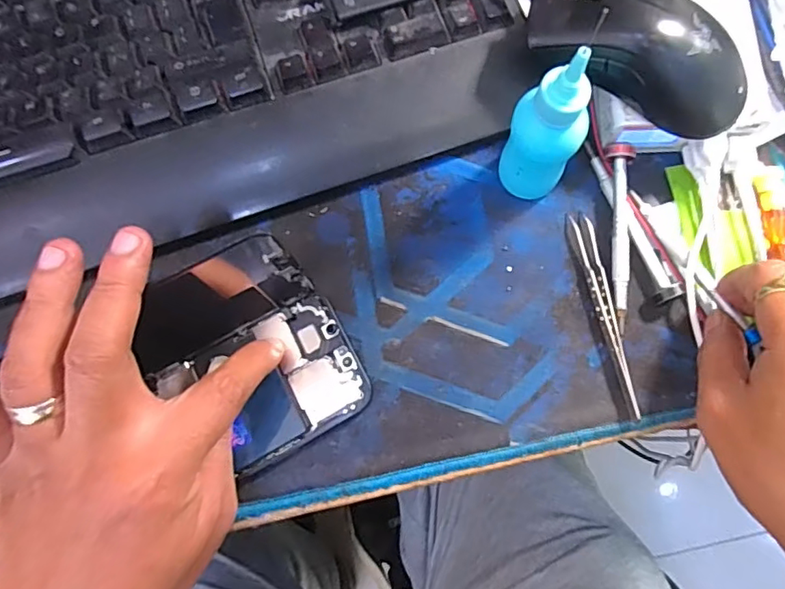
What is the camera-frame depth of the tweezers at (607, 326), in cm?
29.9
